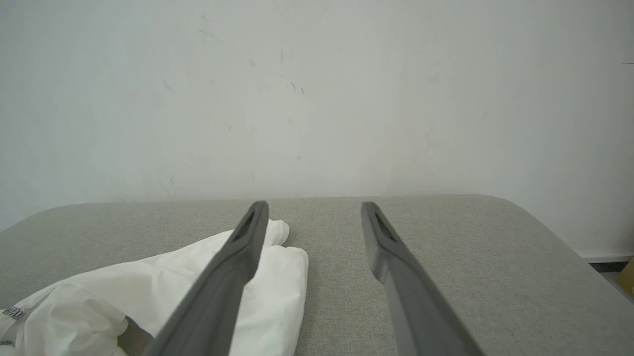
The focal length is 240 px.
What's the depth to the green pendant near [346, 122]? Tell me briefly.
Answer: No green pendant in view, so I can't say.
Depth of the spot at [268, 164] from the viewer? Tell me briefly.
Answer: The camera is separated from the spot at [268, 164] by 60.8 cm.
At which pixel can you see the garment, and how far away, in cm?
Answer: [163, 282], 25.2 cm
